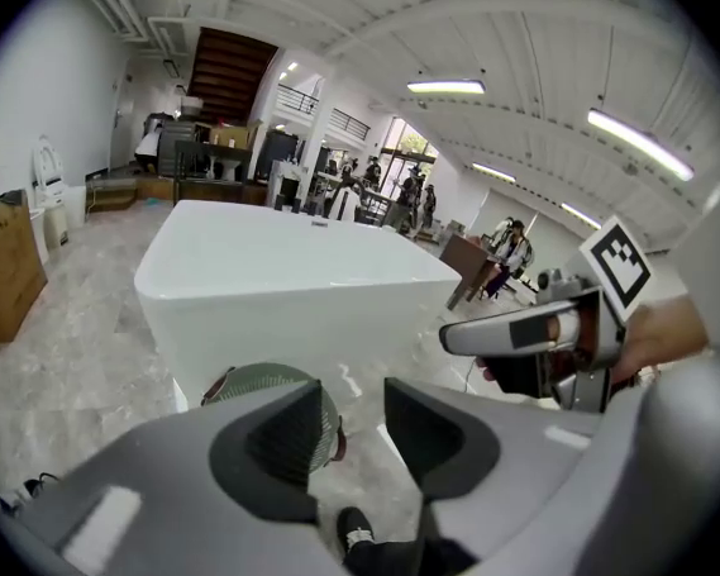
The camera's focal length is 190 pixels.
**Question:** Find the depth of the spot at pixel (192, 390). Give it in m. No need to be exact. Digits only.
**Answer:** 0.41

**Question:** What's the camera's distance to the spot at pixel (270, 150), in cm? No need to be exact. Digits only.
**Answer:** 255

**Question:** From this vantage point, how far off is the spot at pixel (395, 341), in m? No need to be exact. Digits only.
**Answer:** 1.05

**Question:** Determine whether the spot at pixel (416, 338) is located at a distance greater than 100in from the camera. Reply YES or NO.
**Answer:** NO

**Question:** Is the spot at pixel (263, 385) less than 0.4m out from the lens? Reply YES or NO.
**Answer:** NO

